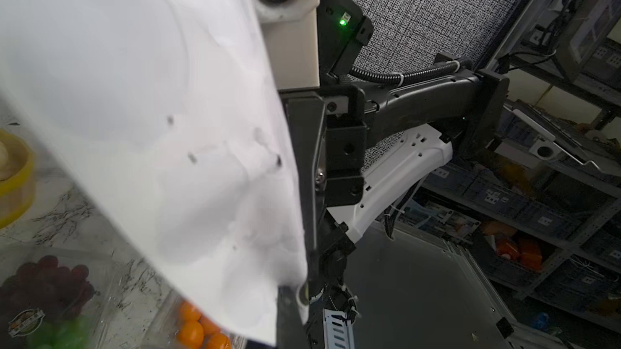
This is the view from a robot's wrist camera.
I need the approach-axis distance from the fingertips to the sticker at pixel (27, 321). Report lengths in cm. 9.4
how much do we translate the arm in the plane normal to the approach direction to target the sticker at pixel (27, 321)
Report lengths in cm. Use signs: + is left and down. (21.8, 15.9)
